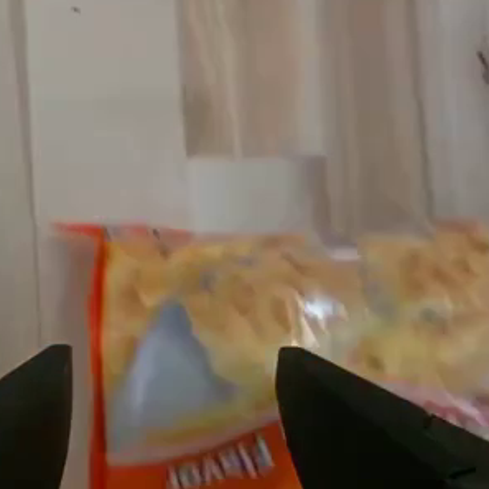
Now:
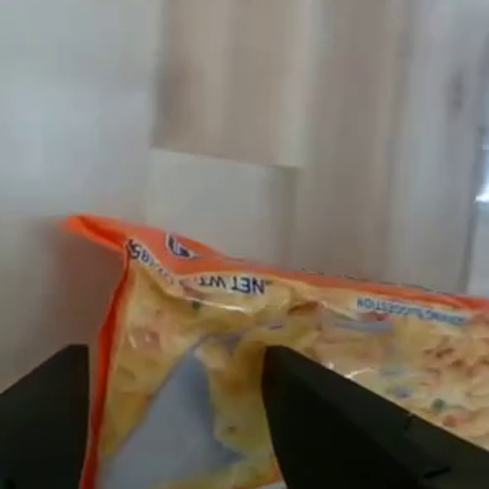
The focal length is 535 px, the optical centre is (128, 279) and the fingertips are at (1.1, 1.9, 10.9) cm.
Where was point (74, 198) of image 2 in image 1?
[122, 206]
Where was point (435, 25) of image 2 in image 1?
[444, 20]
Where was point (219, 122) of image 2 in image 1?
[243, 128]
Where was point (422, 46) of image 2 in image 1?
[430, 39]
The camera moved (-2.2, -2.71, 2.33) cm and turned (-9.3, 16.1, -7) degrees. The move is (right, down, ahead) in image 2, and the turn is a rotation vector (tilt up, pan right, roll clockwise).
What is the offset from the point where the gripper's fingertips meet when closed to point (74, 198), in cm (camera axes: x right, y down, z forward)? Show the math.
Same point in image 1: (122, 206)
Lens distortion: small
Without the rotation = (122, 206) rotated by (9.3, -16.1, 7) degrees = (-21, 99)
Disparity in y = 99 - 198 = -99 px
Pixels from centre = 99 - 279 = -180 px
Depth = (focal length * move down - pixels from centre * move ahead) / disparity = (535 * (-2.71) - (-180) * 2.33) / (-99) = (-1449.85 - (-419.4)) / (-99) = -1030.45 / (-99) = 10.4 cm
Right of the camera = (x - centre x) * depth / focal length = (74 - 128) * 10.4 / 535 = -1.0 cm
Down from the camera = (y - centre y) * depth / focal length = (198 - 279) * 10.4 / 535 = -1.6 cm
From the fingertips = (right, down, depth) - fingertips = (-1.0, -1.6, 10.4) - (1.1, 1.9, 10.9) = (-2.1, -3.5, -0.5) cm
Is that point where the fingertips would close? no
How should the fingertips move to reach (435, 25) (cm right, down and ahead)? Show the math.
Same point in image 1: (444, 20)
Lens distortion: small
Without the rotation = (444, 20) rotated by (9.3, -16.1, 7) degrees = (315, -24)
Disparity in x = 315 - 435 = -120 px
Pixels from centre = 315 - 128 = 187 px
Depth = (focal length * move right - pixels from centre * move ahead) / disparity = (535 * (-2.2) - 187 * 2.33) / (-120) = (-1177 - 435.71) / (-120) = -1612.71 / (-120) = 13.4 cm
Right of the camera: about 7.8 cm
Down from the camera: about -6.5 cm
From the fingertips = (right, down, depth) - fingertips = (7.8, -6.5, 13.4) - (1.1, 1.9, 10.9) = (6.7, -8.4, 2.5) cm
Is that point where the fingertips would close? no
